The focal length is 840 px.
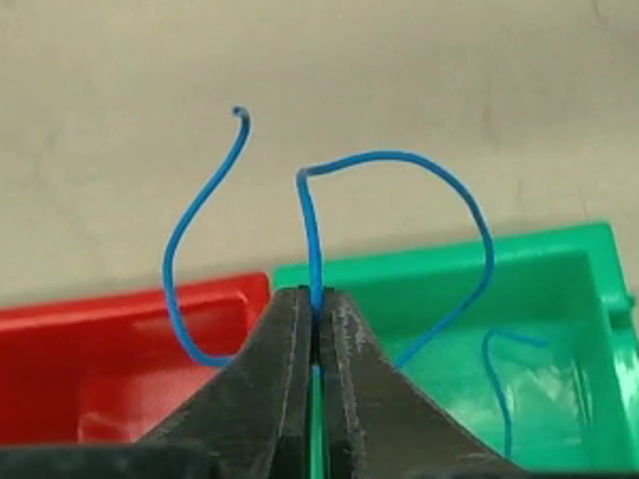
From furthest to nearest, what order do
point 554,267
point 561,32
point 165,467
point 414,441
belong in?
point 561,32 > point 554,267 > point 414,441 > point 165,467

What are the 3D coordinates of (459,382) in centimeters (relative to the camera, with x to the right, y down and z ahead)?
(5.9, 6.0, 35.4)

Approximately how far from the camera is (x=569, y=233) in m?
0.287

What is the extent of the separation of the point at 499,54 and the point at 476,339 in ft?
0.456

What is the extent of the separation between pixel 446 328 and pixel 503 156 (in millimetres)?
85

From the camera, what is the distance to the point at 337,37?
1.369ft

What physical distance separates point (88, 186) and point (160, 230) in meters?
0.048

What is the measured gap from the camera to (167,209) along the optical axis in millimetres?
406

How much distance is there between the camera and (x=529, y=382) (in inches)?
13.74

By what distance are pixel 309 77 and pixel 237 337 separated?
150mm

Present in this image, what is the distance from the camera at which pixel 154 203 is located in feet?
1.340

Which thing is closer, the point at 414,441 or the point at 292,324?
the point at 414,441

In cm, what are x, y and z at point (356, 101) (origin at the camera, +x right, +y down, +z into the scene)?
(1.8, -6.7, 40.5)

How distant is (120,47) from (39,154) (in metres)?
0.070

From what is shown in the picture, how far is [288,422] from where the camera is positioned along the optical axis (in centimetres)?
8.7

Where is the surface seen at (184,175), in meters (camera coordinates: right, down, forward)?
(-0.066, -0.031, 0.410)

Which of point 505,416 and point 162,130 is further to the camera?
point 162,130

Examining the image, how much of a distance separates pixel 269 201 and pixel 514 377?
138 mm

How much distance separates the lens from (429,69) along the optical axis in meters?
0.403

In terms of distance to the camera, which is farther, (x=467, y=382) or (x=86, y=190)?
(x=86, y=190)

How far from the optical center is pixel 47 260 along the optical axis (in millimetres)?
410

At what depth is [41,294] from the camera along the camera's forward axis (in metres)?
0.405

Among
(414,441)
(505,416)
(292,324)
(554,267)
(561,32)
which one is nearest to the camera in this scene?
(414,441)
